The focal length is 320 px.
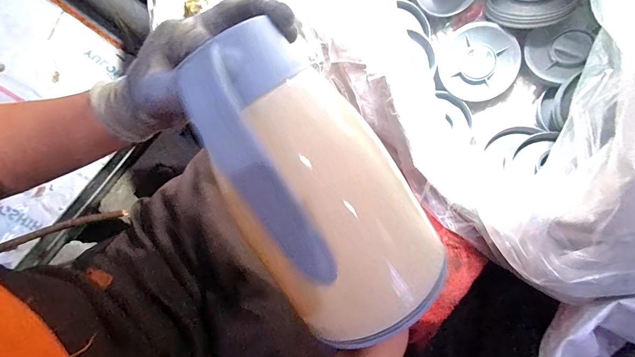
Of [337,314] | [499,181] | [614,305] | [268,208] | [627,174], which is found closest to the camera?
[268,208]

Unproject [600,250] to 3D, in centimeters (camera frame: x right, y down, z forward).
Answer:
(29.3, 7.4, 33.2)

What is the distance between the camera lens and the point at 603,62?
0.38m

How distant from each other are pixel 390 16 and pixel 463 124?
0.25 metres

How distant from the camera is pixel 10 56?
71.9 centimetres

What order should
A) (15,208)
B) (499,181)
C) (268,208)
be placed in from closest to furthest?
(268,208)
(499,181)
(15,208)

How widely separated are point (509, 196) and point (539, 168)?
6.6 cm

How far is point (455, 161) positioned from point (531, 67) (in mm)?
206

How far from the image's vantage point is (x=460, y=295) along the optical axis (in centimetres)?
44.9

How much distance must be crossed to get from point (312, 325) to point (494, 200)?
1.483ft

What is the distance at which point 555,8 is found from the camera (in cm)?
54.9

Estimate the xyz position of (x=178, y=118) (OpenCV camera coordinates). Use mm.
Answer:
(-95, -41, 220)

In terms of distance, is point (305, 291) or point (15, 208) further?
point (15, 208)

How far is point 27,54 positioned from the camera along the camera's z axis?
0.74 m

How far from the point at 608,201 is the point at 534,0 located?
16.63 inches

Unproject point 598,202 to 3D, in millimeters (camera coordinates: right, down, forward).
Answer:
(282, 24, 321)

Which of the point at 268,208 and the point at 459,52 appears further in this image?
the point at 459,52

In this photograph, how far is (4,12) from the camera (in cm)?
73.7

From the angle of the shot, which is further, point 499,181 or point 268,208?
point 499,181

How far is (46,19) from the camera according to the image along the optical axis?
76.5 centimetres

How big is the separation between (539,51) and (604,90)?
259 mm

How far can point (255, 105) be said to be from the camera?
203 millimetres

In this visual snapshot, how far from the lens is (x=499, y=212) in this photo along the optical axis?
55.3 centimetres
